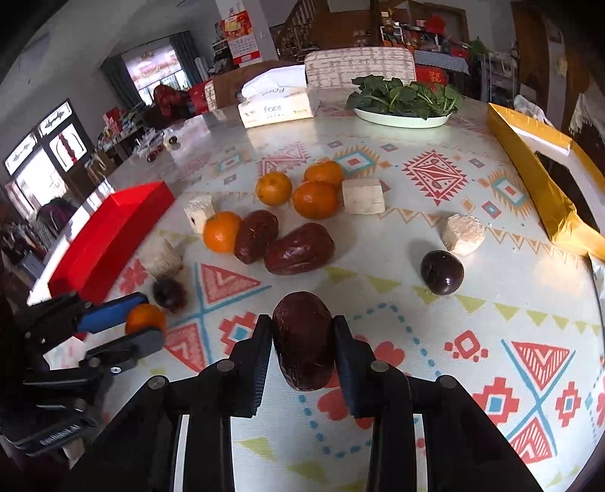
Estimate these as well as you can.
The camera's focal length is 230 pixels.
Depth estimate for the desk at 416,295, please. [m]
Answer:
Looks like 0.132 meters.
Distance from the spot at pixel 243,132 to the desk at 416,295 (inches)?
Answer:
Somewhere around 16.7 inches.
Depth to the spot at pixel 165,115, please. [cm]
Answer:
Estimated at 261.5 centimeters.
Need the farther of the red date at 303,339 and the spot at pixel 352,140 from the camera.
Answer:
It's the spot at pixel 352,140.
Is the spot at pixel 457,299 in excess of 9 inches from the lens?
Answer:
No.
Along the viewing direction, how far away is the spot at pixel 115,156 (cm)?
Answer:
Approximately 300.0 centimeters.
